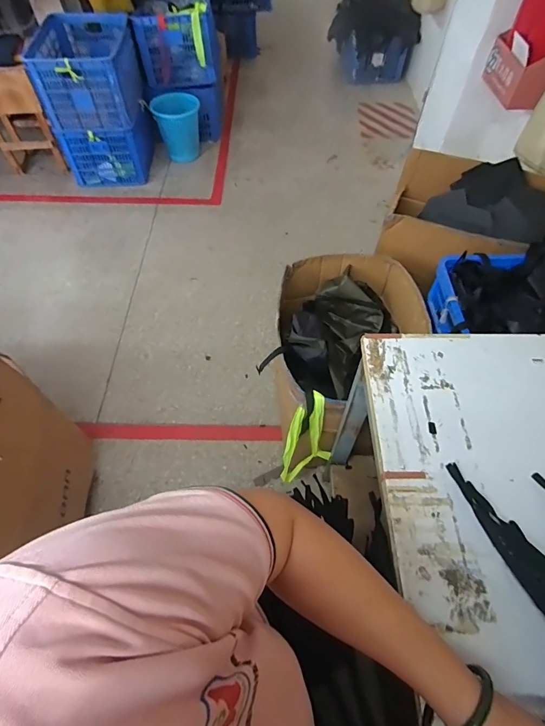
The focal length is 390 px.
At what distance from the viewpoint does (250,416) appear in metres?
1.431

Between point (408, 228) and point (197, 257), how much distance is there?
1003 mm

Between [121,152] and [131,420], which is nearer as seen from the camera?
[131,420]

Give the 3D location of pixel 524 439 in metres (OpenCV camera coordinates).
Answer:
(0.401, 0.121, 0.615)

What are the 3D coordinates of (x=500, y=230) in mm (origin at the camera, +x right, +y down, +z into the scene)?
(775, -452, 1313)

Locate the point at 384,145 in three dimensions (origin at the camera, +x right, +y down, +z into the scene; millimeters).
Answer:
(677, -1319, 2339)

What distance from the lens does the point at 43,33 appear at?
1905 millimetres

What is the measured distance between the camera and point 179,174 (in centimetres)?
216.3

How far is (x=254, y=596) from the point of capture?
0.285m

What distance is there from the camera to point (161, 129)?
2.124 m

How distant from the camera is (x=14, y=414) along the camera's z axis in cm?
81.2

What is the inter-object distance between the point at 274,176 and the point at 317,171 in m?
0.252

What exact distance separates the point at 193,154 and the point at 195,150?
0.101 ft

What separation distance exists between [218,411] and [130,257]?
0.906 meters

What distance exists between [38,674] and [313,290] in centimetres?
119.4

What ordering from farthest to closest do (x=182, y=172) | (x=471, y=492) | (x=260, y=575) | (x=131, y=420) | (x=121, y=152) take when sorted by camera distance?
(x=182, y=172), (x=121, y=152), (x=131, y=420), (x=471, y=492), (x=260, y=575)

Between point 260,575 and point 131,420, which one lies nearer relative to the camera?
point 260,575

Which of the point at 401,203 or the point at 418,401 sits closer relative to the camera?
the point at 418,401

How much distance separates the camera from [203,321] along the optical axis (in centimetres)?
166.6

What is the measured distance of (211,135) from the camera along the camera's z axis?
2.334 m

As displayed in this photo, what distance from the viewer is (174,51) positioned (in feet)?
6.613

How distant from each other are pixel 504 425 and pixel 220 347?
3.727ft

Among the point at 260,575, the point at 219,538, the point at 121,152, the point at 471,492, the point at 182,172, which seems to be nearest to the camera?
the point at 219,538
